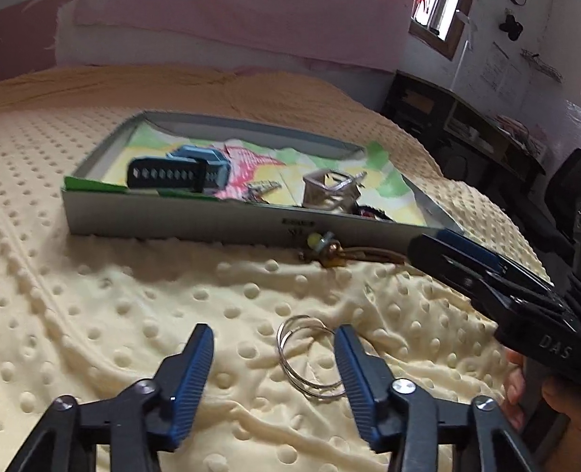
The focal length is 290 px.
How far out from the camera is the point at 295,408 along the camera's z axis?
114 mm

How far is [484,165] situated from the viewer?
1620 mm

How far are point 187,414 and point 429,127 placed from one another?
1.169 meters

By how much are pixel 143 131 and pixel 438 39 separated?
1461 millimetres

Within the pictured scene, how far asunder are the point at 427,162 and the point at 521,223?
805 mm

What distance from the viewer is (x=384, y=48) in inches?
39.93

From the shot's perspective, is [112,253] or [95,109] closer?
[112,253]

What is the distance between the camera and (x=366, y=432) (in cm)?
6.6

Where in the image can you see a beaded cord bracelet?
(325, 249)

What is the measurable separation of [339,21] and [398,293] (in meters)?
1.170

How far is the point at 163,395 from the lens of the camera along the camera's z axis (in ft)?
0.222

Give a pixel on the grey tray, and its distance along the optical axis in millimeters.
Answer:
(184, 221), 177 millimeters

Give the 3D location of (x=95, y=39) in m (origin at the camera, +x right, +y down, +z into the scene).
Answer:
(-0.716, -0.769, 0.724)

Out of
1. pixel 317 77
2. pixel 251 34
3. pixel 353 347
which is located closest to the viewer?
pixel 353 347

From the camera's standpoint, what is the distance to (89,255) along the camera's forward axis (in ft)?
0.496

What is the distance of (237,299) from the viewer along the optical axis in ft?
0.532

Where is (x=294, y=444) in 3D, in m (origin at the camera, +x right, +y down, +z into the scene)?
(0.003, 0.087, 0.099)

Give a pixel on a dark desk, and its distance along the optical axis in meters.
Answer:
(467, 127), 1.028 meters

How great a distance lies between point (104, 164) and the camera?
0.739 feet

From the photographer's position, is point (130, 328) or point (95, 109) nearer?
point (130, 328)
